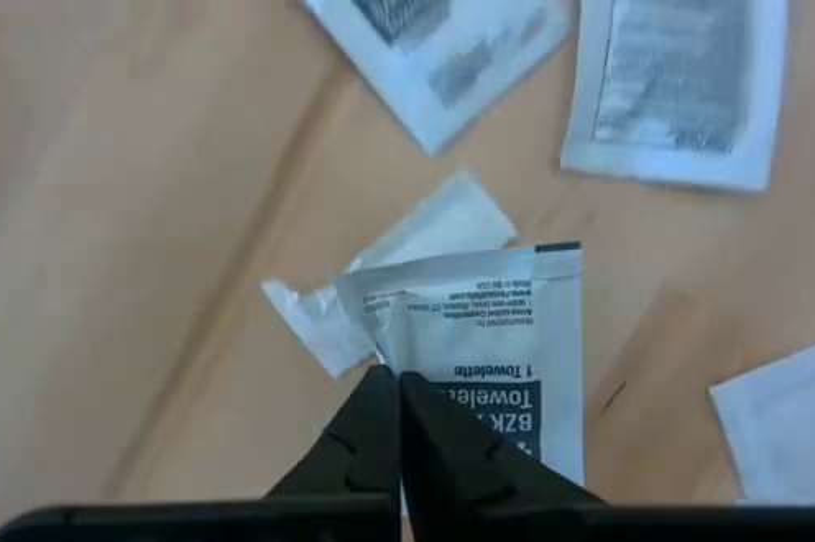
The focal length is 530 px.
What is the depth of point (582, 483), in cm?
14.1
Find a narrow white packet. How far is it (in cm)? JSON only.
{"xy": [681, 63], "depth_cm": 13.2}
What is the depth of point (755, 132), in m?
0.13
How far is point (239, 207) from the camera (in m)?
0.14
